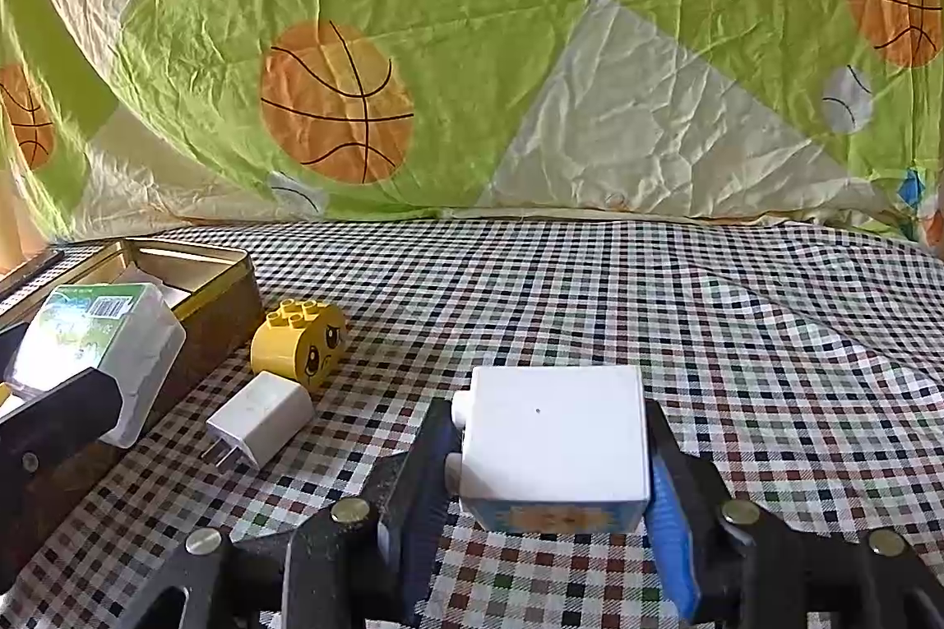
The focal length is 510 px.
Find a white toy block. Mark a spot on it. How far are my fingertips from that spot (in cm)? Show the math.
Where the fingertips would meet: pixel (545, 422), depth ~ 12.9 cm
White toy block: pixel (555, 444), depth ~ 9.6 cm
Forward = object depth - fingertip depth = 9.6 - 12.9 = -3.3 cm
Right of the fingertips ~ 0.2 cm
Down from the fingertips ~ -0.5 cm
Total distance = sqrt(forward**2 + right**2 + down**2) = sqrt((-3.3)**2 + 0.2**2 + (-0.5)**2) = 3.3 cm
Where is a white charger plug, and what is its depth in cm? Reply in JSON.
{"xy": [259, 417], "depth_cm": 20.7}
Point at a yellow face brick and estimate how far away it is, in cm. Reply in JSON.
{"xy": [299, 346], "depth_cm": 24.2}
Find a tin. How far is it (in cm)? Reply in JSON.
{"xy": [205, 263], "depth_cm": 33.2}
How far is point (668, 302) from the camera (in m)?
0.344
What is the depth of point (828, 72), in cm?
38.9
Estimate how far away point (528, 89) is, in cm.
41.1
